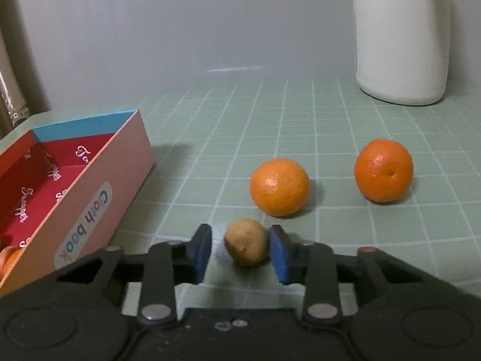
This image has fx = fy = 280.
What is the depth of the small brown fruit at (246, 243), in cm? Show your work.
Physical span ≈ 2.8 cm
Edge pixels: (245, 217), (247, 266)
Apparent span = √((247 - 245)² + (266 - 217)²) = 49 px
Distance = focal length × physical span / apparent span = 280 × 2.8 / 49 = 16.0 cm
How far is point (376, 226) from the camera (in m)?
0.17
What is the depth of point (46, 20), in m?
0.47
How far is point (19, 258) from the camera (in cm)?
10.5
